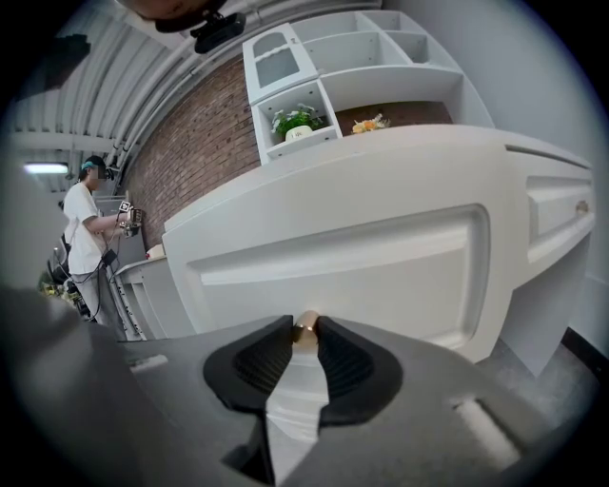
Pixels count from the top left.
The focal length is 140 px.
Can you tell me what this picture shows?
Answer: A gripper holds a gold-coloured knob on a white cabinet in a room with a brick wall, while a person in a white shirt stands off to the left.
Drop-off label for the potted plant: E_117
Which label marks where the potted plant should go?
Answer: E_117
Please tell me the depth of the small brass knob seen at (306, 329) as seen from the camera. Use centimeters. Round it. Tell me briefly.
Answer: Approximately 10 centimetres.
What distance separates point (433, 190) from the camera? Use centimeters. Round it. Answer in a sentence.
Answer: It's 8 centimetres away.
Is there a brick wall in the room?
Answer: Yes, there is a brick wall in the background.
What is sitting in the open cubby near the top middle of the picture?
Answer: It is a green plant in a white pot.
